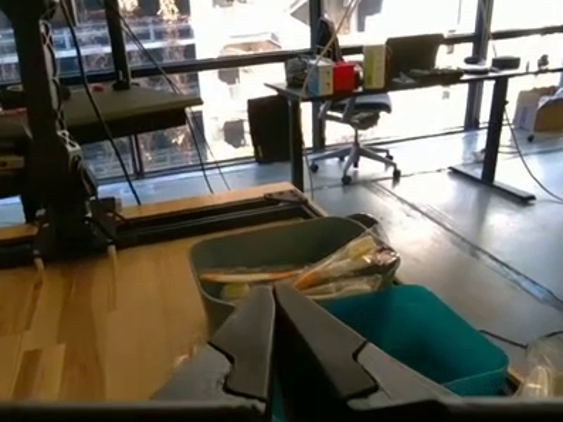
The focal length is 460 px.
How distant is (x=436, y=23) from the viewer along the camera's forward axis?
388.3cm

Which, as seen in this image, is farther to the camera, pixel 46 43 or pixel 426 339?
pixel 46 43

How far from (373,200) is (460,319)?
2704mm

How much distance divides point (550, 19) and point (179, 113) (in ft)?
14.133

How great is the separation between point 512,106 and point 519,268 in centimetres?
253.9

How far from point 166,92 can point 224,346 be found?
121.9cm

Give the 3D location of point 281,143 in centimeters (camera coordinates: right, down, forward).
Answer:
(-0.8, -51.6, 357.1)

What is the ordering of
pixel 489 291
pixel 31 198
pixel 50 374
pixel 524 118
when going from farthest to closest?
1. pixel 524 118
2. pixel 489 291
3. pixel 31 198
4. pixel 50 374

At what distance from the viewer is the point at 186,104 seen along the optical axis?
1108 millimetres

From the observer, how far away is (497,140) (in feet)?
10.168

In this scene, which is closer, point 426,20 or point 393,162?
point 393,162

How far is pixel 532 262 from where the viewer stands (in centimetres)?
225.7

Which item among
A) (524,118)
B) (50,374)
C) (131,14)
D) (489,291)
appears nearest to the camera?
(50,374)

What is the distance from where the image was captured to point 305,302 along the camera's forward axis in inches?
3.68

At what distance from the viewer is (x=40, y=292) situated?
1.887 ft

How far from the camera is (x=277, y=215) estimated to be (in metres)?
0.759

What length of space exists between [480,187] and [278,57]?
1.744 m

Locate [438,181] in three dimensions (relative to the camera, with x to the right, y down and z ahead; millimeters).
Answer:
(1086, -200, 3332)

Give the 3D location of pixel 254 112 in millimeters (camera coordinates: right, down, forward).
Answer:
(-209, -740, 3476)

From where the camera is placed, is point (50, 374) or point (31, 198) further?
point (31, 198)

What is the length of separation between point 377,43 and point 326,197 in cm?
110.2

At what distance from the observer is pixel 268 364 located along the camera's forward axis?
0.067 meters

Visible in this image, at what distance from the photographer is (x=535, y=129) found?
4.204m
